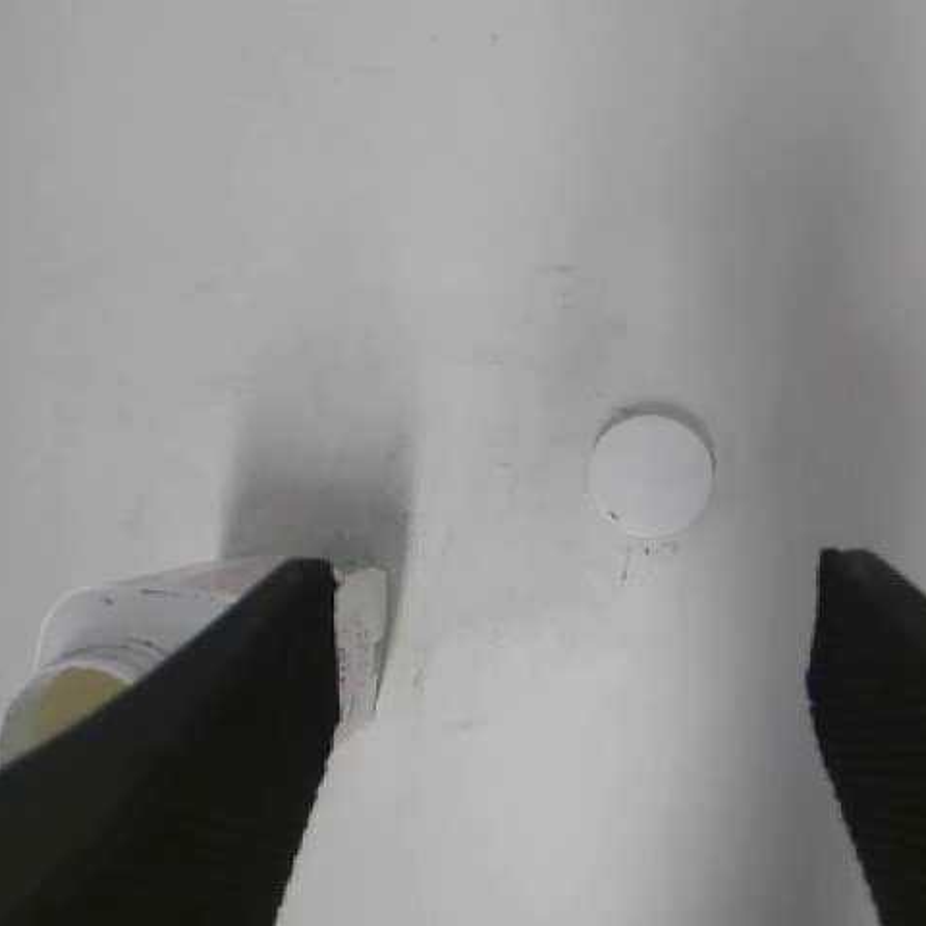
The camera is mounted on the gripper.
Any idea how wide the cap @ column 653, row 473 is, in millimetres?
39mm.
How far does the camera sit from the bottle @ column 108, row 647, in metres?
0.203m.
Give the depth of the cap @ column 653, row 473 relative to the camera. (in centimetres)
29.7cm.
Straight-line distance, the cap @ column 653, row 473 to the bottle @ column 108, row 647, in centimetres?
15.8cm.
